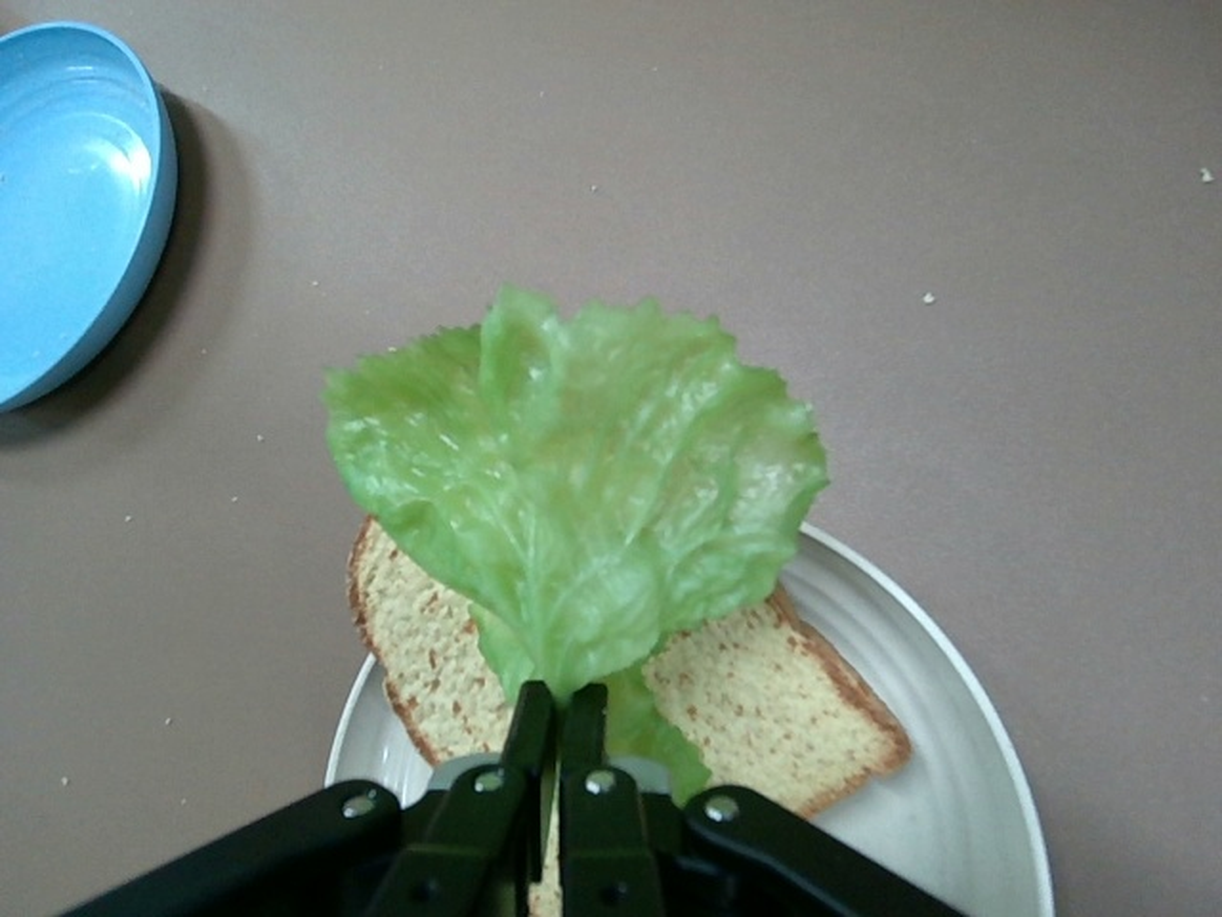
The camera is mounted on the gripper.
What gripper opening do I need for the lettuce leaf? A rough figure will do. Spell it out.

Three inches

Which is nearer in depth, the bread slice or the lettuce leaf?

The lettuce leaf

